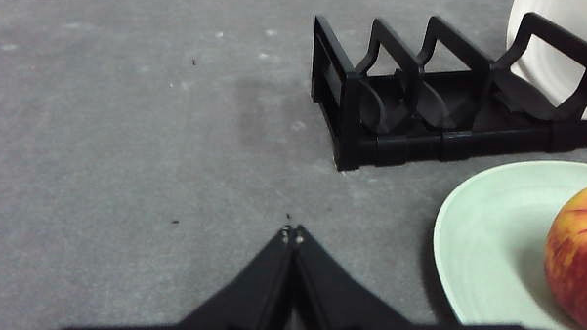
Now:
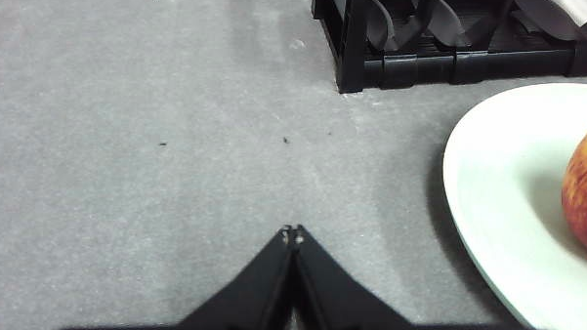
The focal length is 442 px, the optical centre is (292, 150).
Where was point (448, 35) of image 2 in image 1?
[435, 117]
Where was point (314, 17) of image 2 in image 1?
[314, 100]
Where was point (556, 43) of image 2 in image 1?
[535, 122]
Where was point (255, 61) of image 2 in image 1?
[260, 142]
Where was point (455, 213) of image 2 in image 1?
[445, 285]
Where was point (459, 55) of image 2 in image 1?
[445, 135]
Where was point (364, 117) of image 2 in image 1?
[361, 193]
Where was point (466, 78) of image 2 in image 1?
[453, 156]
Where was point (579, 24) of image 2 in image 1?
[555, 105]
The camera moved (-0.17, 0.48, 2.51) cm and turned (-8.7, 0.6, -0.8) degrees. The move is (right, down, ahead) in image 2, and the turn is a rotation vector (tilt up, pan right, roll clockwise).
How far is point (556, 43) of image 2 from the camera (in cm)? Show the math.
Same point in image 1: (535, 122)
Lens distortion: small
Corrected for the turn = (535, 122) rotated by (8.7, -0.6, 0.8) degrees = (535, 57)
Disparity in x = 535 - 556 = -21 px
Pixels from centre = 535 - 292 = 243 px
Depth = (focal length * move right - pixels from centre * move ahead) / disparity = (442 * (-0.17) - 243 * 2.51) / (-21) = (-75.14 - 609.93) / (-21) = -685.07 / (-21) = 32.6 cm
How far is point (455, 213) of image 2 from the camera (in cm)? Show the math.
Same point in image 1: (445, 285)
Lens distortion: small
Corrected for the turn = (445, 285) rotated by (8.7, -0.6, 0.8) degrees = (433, 216)
Disparity in x = 433 - 455 = -22 px
Pixels from centre = 433 - 292 = 141 px
Depth = (focal length * move right - pixels from centre * move ahead) / disparity = (442 * (-0.17) - 141 * 2.51) / (-22) = (-75.14 - 353.91) / (-22) = -429.05 / (-22) = 19.5 cm
